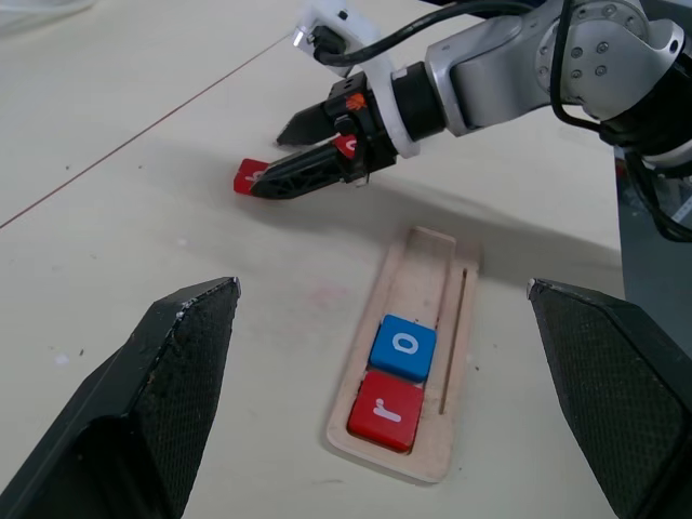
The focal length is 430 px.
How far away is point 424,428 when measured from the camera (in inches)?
7.49

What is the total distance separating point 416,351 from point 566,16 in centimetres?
17.8

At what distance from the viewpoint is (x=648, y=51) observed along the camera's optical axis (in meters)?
0.202

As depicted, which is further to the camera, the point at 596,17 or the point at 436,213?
the point at 436,213

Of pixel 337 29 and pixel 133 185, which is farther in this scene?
pixel 133 185

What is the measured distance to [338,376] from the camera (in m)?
0.203

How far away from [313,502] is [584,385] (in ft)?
0.414

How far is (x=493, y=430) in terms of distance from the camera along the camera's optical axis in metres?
0.198

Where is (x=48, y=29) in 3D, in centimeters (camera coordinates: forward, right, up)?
(37.0, -26.2, 20.7)

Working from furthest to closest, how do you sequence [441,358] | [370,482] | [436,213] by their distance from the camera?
[436,213], [441,358], [370,482]

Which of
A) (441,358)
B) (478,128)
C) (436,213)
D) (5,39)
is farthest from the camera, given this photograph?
(5,39)

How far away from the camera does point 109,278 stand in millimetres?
218

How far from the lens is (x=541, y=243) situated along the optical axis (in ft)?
0.976

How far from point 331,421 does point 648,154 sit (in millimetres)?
228

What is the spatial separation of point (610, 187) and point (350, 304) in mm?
278

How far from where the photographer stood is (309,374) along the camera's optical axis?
200 mm

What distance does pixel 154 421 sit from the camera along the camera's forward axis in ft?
0.199

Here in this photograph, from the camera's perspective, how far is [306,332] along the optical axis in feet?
0.706

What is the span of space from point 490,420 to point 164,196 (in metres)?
0.224

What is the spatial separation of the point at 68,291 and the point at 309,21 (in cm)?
18.3

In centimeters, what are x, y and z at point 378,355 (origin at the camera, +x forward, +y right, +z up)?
(20.9, 1.7, -4.6)

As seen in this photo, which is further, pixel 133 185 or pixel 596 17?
pixel 133 185

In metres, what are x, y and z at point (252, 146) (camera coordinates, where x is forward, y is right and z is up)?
(0.311, -0.067, 0.085)
